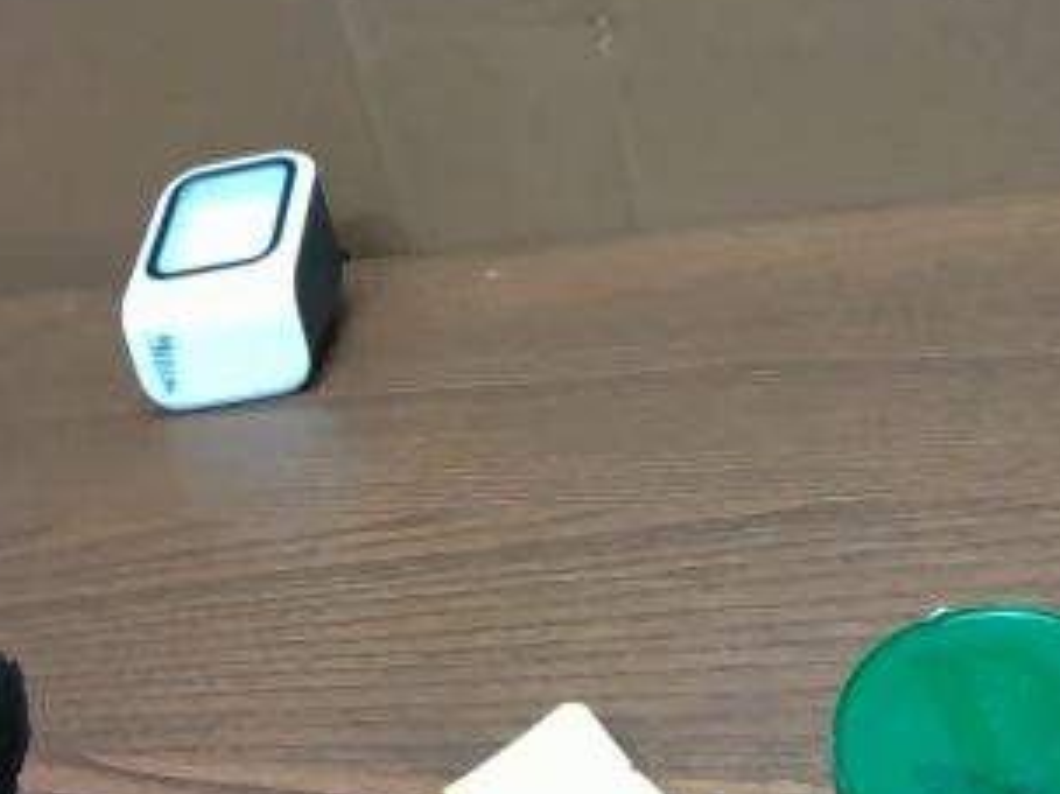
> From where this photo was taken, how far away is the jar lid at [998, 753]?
approximately 19.7 centimetres
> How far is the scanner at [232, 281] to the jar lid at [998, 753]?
approximately 43.6 centimetres
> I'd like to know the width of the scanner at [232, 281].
approximately 11.9 centimetres
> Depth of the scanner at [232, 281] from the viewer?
approximately 54.6 centimetres
